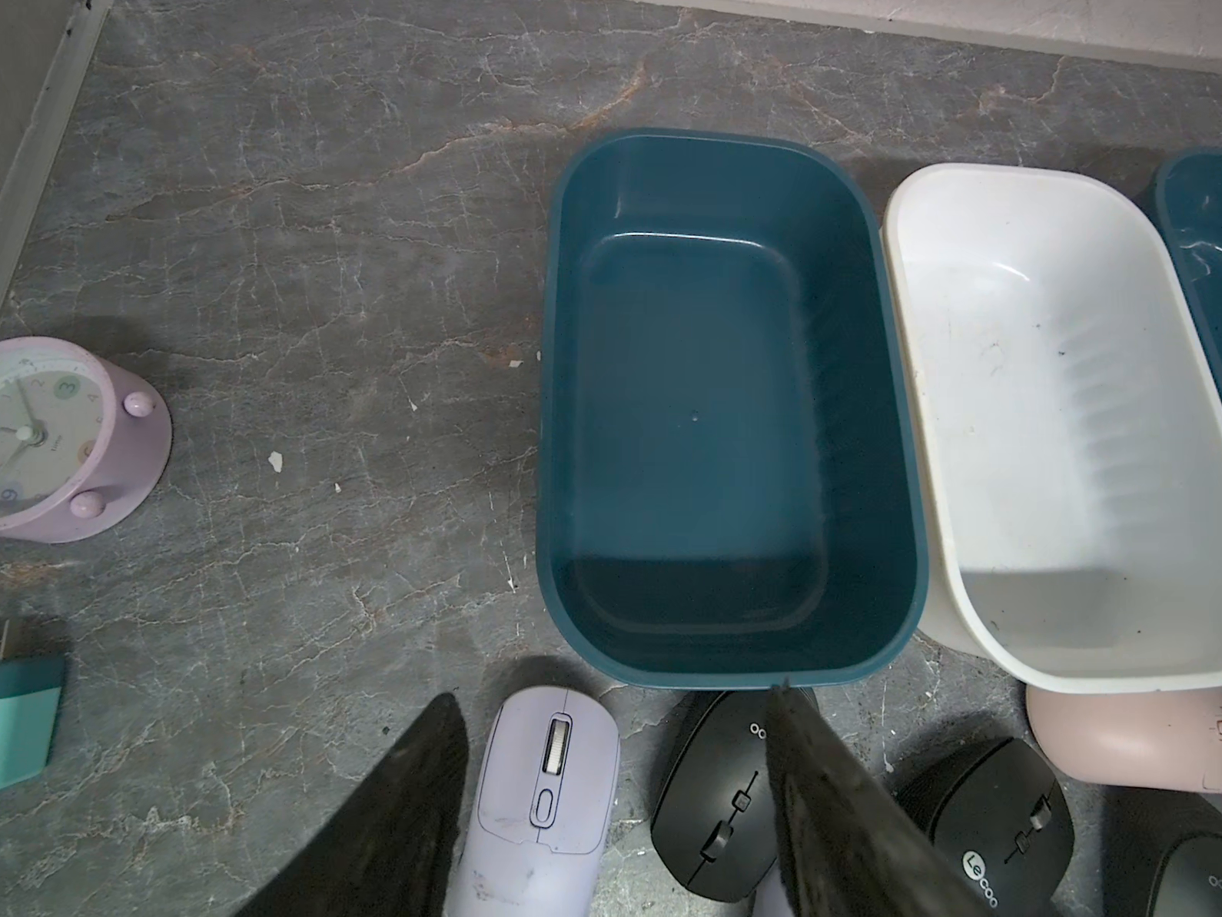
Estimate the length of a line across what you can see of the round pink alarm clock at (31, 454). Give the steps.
Real size: about 8.5 cm
Edge pixels: (22, 538), (46, 338)
Size in pixels = sqrt((46 - 22)^2 + (538 - 338)^2) = 201 px
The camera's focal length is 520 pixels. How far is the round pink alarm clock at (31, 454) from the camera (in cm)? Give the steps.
Depth = focal length * real size / size in pixels = 520 * 8.5 / 201 = 22.0 cm
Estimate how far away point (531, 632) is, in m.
0.255
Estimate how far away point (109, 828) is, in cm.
21.8
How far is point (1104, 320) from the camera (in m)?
0.298
